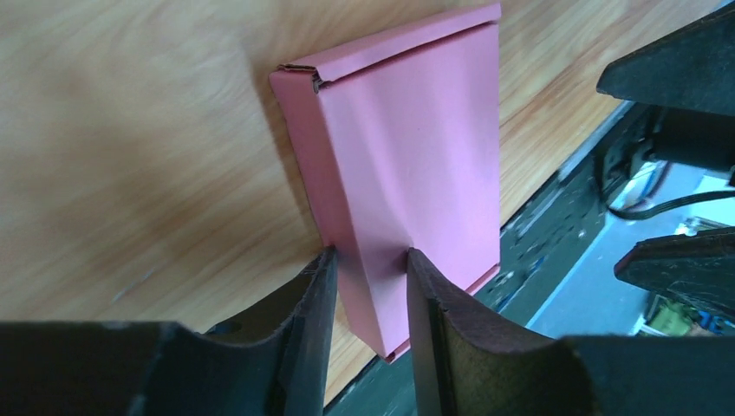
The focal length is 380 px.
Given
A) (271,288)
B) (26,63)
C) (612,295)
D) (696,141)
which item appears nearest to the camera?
(26,63)

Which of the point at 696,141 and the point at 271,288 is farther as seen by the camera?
the point at 696,141

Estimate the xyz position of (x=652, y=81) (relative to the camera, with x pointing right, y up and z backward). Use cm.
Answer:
(11.4, 5.3, -15.1)

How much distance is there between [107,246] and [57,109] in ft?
0.123

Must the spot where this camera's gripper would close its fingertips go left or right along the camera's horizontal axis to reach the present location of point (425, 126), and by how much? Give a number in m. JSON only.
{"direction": "right", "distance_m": 0.019}

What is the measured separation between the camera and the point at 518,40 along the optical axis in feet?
0.618

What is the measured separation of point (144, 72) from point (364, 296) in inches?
4.02

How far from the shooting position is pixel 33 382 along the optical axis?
0.030 meters

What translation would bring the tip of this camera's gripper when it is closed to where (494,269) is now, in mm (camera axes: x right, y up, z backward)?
(65, -13, -48)

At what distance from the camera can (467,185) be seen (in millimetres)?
157

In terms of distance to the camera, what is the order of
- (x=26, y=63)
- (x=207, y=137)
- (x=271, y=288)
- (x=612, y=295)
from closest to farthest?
1. (x=26, y=63)
2. (x=207, y=137)
3. (x=271, y=288)
4. (x=612, y=295)

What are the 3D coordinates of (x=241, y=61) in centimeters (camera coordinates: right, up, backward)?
(-3.9, 4.4, -10.9)

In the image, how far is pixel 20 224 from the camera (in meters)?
0.090

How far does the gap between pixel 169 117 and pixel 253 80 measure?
0.027 m

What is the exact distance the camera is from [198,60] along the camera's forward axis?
0.334ft

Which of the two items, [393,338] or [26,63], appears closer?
[26,63]

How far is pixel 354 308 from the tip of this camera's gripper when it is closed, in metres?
0.026

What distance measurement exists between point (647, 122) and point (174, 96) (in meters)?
0.363

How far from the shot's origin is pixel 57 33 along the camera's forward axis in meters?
0.083

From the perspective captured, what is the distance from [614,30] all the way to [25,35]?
1.003ft

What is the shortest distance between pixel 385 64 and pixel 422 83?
1.6 cm

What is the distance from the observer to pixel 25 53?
81 millimetres

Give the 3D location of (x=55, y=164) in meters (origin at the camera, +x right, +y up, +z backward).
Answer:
(-0.078, 0.012, -0.090)

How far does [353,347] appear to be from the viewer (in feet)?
0.611

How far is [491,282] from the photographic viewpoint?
0.255m

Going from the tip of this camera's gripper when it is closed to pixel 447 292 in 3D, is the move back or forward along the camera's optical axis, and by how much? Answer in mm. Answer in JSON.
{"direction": "back", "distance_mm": 49}
